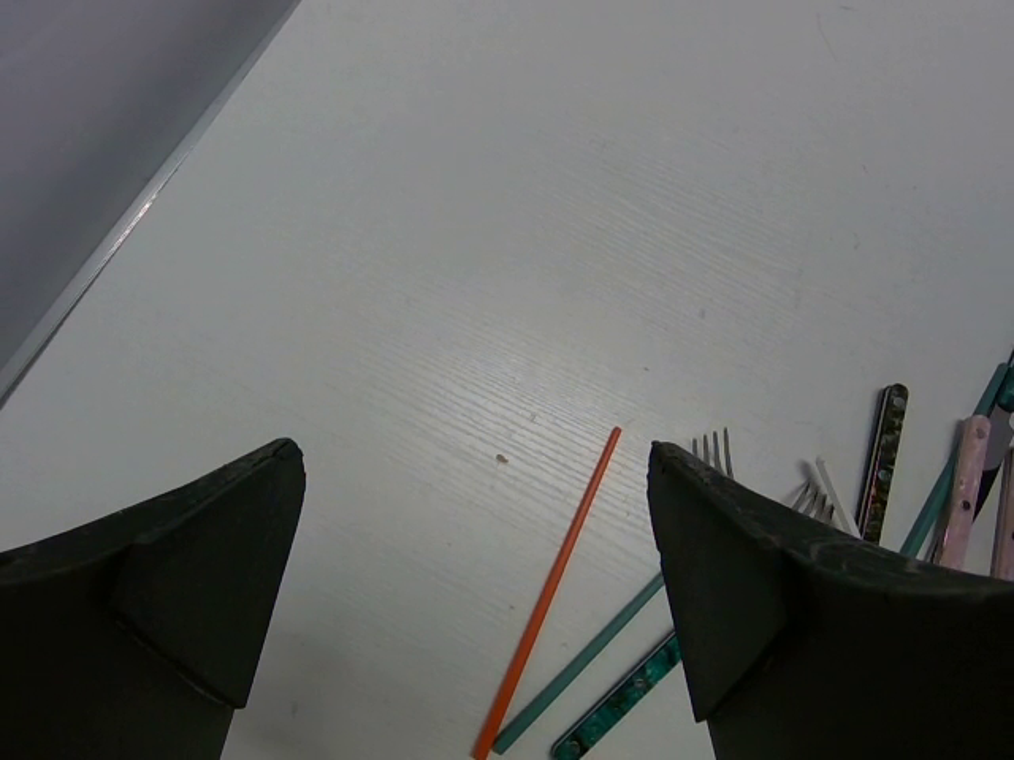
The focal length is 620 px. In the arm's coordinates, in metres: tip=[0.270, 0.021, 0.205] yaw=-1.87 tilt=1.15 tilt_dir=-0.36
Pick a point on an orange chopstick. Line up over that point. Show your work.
Orange chopstick: pixel (526, 645)
Going straight down, the gripper lands at: (437, 510)
Gap right in the image ≈ 0.048 m
Gap up in the image ≈ -0.070 m
Image right, in the arm's axes = (cos(yaw), sin(yaw)) = (cos(-1.87), sin(-1.87)) = (-0.295, -0.956)
Image up, in the arm's axes = (-sin(yaw), cos(yaw)) = (0.956, -0.295)
Move = gap right × image right + gap up × image up = 0.048 × (-0.295, -0.956) + (-0.070) × (0.956, -0.295) = (-0.081, -0.025) m
Target = tip + move = (0.270, 0.021) + (-0.081, -0.025) = (0.189, -0.004) m
Distance to move = √((-0.081)² + (-0.025)²) = 0.085 m
Lined up already (within 0.02 m)? 0.085 ≥ 0.02, so no
